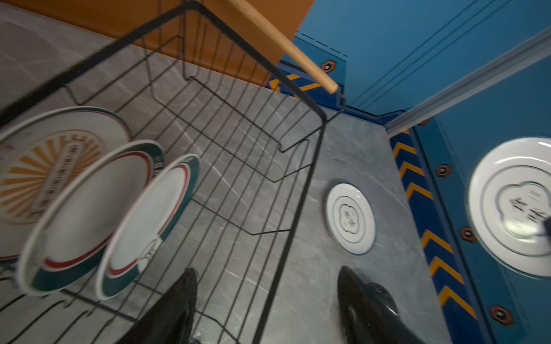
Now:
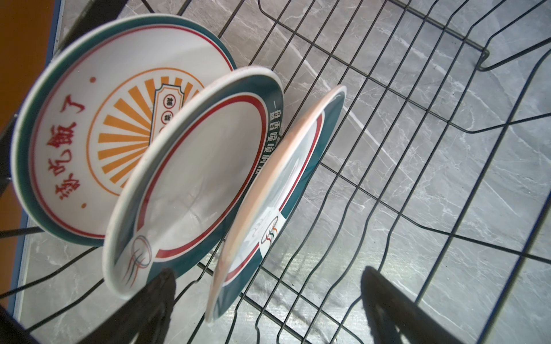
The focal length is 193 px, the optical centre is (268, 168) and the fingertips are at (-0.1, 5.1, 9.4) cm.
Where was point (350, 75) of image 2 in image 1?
[214, 146]
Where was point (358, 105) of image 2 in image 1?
[218, 163]
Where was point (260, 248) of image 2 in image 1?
[139, 264]
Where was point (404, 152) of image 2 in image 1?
[243, 191]
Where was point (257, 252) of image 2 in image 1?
[136, 267]
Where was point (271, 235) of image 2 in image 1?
[149, 254]
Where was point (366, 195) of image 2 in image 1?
[222, 219]
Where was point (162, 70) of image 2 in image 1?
[75, 131]
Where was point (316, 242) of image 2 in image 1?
[184, 257]
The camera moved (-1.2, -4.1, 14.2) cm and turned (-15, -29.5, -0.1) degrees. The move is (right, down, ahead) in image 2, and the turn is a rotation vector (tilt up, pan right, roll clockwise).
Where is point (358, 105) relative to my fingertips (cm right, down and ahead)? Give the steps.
Match in image 1: (218, 163)
Lens distortion: small
Corrected for the turn = (218, 163) rotated by (15, 29.5, 0.1) degrees = (320, 110)
Shift in x = 320 - 358 = -38 px
Pixels from centre = 320 - 268 = 52 px
Depth = (focal length * move right - pixels from centre * move ahead) / shift = (193 * (-1.2) - 52 * 14.2) / (-38) = (-231.6 - 738.4) / (-38) = -970 / (-38) = 25.5 cm
Right of the camera: about 11.9 cm
Down from the camera: about -7.9 cm
Offset = (right, down, depth) - fingertips = (11.9, -7.9, 25.5) - (-0.1, 5.1, 9.4) = (12.0, -13.0, 16.1) cm
Is that point where the fingertips would close? no
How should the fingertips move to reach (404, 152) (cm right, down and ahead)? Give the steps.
Match in image 1: (243, 191)
Lens distortion: small
Corrected for the turn = (243, 191) rotated by (15, 29.5, 0.1) degrees = (347, 139)
Shift in x = 347 - 404 = -57 px
Pixels from centre = 347 - 268 = 79 px
Depth = (focal length * move right - pixels from centre * move ahead) / shift = (193 * (-1.2) - 79 * 14.2) / (-57) = (-231.6 - 1121.8) / (-57) = -1353.4 / (-57) = 23.7 cm
Right of the camera = (x - centre x) * depth / focal length = (404 - 268) * 23.7 / 193 = 16.7 cm
Down from the camera = (y - centre y) * depth / focal length = (152 - 168) * 23.7 / 193 = -2.0 cm
Offset = (right, down, depth) - fingertips = (16.7, -2.0, 23.7) - (-0.1, 5.1, 9.4) = (16.8, -7.1, 14.3) cm
Is that point where the fingertips would close? no
